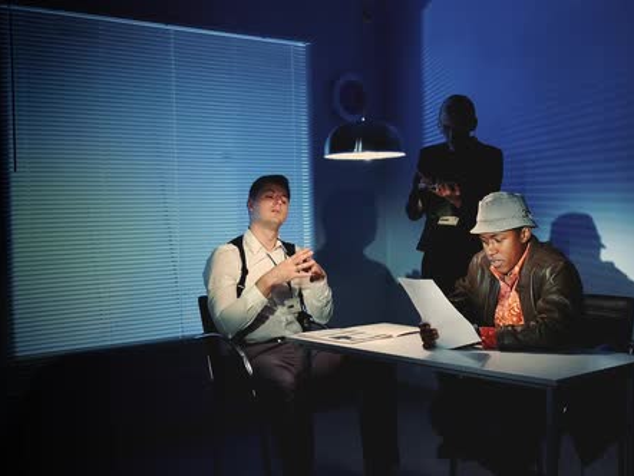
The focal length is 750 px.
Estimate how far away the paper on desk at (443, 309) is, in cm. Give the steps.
Opposite edges: (398, 278), (480, 341)
Real size ≈ 38.1 cm
Apparent size = √((480 − 398)² + (341 − 278)²) = 103 px
Distance from the camera = focal length × real size / apparent size = 750 × 38.1 / 103 = 277.4 cm
